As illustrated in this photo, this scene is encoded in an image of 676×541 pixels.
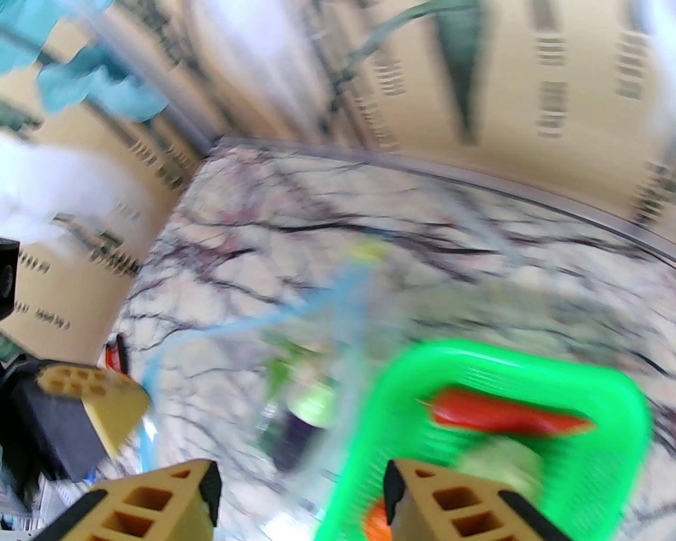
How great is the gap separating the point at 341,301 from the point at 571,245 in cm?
29.3

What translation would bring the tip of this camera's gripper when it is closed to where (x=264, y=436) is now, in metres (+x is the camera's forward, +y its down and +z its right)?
(0.299, 0.145, -0.050)

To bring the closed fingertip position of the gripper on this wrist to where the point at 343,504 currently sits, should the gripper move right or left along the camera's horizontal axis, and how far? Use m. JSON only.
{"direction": "right", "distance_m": 0.029}

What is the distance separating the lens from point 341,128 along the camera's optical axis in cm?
49.8

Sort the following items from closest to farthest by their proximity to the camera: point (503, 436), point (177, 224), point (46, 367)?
point (46, 367), point (503, 436), point (177, 224)

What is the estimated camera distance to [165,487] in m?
0.066

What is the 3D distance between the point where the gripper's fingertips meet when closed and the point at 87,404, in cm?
11.1

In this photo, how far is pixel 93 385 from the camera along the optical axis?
153 millimetres

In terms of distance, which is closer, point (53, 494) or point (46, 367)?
point (46, 367)

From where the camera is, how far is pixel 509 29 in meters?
0.208

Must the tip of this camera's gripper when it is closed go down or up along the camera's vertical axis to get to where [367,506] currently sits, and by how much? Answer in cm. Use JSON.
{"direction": "down", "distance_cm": 16.6}

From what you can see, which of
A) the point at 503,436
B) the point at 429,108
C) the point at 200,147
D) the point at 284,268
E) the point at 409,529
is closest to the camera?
the point at 409,529

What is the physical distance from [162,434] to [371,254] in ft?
1.272

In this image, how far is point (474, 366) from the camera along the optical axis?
0.255m

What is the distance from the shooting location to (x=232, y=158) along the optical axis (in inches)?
24.16

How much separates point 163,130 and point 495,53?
1.959ft

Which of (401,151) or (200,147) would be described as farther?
(200,147)

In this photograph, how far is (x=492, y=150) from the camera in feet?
1.219

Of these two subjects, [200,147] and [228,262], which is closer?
[228,262]

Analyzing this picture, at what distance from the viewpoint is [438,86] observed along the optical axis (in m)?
0.329

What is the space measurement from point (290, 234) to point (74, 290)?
42.7cm

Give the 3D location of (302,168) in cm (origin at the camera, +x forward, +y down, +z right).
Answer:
(53.1, -16.1, -0.4)

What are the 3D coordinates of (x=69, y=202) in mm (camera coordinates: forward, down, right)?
(507, -124, -410)

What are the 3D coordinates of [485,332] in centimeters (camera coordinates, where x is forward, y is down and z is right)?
(33.5, 6.2, 19.0)

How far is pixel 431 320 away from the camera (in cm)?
36.5

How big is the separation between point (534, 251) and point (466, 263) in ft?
0.286

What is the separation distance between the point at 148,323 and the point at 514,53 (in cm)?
61.9
